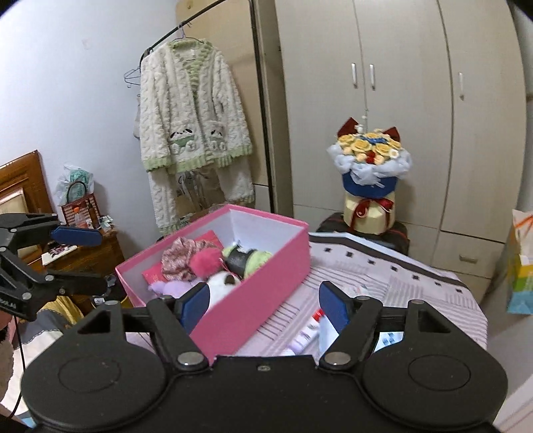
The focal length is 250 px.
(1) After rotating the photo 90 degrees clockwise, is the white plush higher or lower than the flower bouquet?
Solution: higher
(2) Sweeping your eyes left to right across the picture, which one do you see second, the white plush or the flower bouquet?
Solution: the flower bouquet
